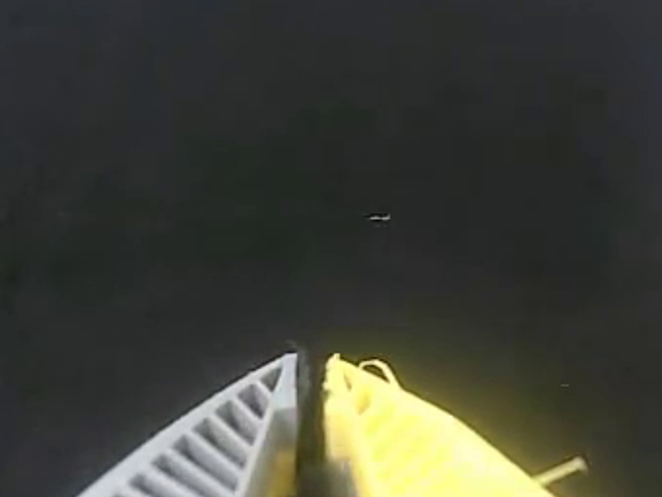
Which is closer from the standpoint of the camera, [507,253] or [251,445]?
[251,445]

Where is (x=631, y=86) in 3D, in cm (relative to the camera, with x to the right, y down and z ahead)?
(10.3, -5.5, 29.4)

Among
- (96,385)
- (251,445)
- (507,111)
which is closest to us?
(251,445)

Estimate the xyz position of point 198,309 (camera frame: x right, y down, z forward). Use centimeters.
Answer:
(-3.5, 1.6, 24.1)

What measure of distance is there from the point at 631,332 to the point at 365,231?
0.080m

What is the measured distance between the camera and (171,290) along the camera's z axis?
245mm

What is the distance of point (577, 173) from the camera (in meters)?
0.270

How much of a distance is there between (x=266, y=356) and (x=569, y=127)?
0.126 meters

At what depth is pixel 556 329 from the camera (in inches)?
9.29

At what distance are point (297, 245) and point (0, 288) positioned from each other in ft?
0.263

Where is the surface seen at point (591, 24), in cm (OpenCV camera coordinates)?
(9.5, -8.2, 31.4)

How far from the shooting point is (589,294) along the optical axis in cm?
24.3

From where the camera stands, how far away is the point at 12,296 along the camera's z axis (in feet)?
0.801

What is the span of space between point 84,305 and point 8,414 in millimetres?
34

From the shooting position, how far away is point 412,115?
0.286 metres

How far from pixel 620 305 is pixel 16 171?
181 mm

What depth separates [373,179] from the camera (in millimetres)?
269

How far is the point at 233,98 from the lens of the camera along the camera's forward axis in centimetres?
29.2

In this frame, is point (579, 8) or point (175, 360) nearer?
point (175, 360)

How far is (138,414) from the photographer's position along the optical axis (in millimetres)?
223

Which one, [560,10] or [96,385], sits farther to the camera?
[560,10]

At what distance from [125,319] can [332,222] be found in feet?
0.209

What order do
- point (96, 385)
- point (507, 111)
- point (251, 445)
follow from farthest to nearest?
point (507, 111)
point (96, 385)
point (251, 445)
